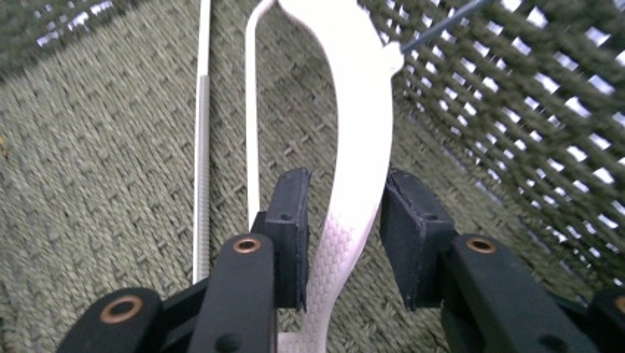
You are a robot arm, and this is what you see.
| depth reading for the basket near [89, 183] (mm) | 196 |
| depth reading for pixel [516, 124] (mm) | 135 |
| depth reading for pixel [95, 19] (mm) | 237 |
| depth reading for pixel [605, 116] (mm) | 102 |
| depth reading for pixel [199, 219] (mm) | 180 |
